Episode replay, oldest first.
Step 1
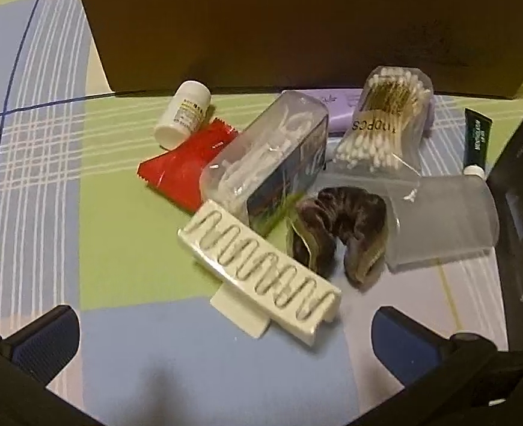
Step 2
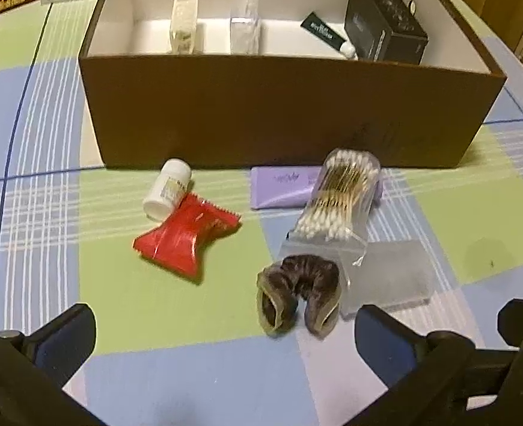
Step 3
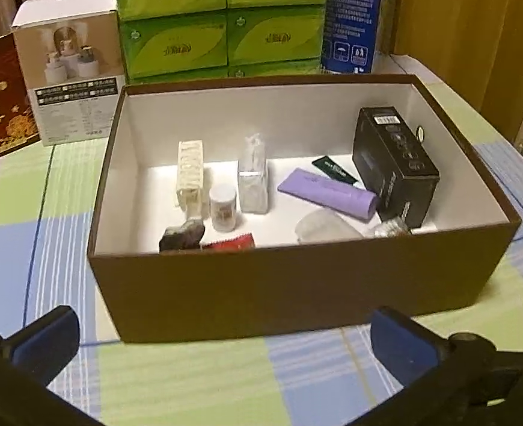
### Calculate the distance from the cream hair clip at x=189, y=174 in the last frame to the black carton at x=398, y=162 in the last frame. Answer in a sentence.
The straight-line distance between the cream hair clip at x=189, y=174 in the last frame and the black carton at x=398, y=162 in the last frame is 21.7 cm.

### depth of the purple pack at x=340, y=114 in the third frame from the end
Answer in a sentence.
The distance from the camera to the purple pack at x=340, y=114 in the third frame from the end is 30.4 cm.

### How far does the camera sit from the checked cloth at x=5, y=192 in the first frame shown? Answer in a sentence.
Seen from the camera, the checked cloth at x=5, y=192 in the first frame shown lies at a depth of 28.1 cm.

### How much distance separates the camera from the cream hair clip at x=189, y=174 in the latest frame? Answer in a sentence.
The cream hair clip at x=189, y=174 in the latest frame sits 46.9 cm from the camera.

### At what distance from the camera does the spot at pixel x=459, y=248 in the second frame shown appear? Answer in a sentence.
The spot at pixel x=459, y=248 in the second frame shown is at a depth of 36.6 cm.

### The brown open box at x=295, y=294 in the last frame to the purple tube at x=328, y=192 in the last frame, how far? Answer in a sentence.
The straight-line distance between the brown open box at x=295, y=294 in the last frame and the purple tube at x=328, y=192 in the last frame is 17.6 cm.

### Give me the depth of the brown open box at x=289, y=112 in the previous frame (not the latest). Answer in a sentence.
The brown open box at x=289, y=112 in the previous frame (not the latest) is at a depth of 34.2 cm.

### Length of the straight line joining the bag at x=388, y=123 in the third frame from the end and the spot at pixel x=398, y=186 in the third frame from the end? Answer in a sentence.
The 3D distance between the bag at x=388, y=123 in the third frame from the end and the spot at pixel x=398, y=186 in the third frame from the end comes to 4.2 cm.

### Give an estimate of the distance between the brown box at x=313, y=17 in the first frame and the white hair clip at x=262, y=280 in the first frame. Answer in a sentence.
distance from the brown box at x=313, y=17 in the first frame to the white hair clip at x=262, y=280 in the first frame is roughly 17.1 cm

